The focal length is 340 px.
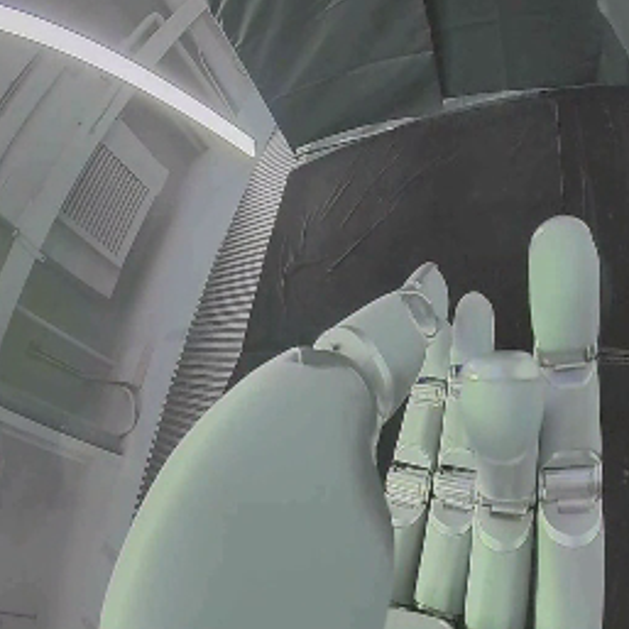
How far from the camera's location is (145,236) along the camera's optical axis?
1743 millimetres

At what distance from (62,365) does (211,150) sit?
4.455 ft

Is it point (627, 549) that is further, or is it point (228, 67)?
point (228, 67)

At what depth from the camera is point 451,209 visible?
880mm

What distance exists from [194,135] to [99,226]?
2.679ft

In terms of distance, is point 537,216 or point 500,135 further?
point 500,135

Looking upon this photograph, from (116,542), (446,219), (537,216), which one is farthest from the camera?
(116,542)

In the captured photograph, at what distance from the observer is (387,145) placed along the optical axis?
116.2 centimetres

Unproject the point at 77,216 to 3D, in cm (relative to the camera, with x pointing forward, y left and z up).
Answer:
(141.1, 114.1, 43.5)

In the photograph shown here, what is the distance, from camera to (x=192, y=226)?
5.690 feet

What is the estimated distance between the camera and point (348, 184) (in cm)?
116.6

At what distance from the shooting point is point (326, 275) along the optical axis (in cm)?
101.6

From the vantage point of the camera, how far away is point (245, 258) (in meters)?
1.314

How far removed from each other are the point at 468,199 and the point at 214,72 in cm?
180.1

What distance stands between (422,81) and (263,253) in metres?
0.763

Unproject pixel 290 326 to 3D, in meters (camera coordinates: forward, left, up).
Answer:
(1.006, 0.073, -0.029)

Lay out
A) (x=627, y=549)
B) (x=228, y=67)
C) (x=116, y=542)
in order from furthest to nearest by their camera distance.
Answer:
(x=228, y=67) → (x=116, y=542) → (x=627, y=549)

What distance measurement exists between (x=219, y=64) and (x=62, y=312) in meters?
1.483

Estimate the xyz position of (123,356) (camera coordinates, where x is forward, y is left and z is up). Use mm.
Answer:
(1499, 938, -121)

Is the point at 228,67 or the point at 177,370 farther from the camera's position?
the point at 228,67

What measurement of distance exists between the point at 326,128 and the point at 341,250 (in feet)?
1.825

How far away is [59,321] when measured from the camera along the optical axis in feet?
4.438

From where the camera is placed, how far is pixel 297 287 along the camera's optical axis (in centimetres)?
106.7
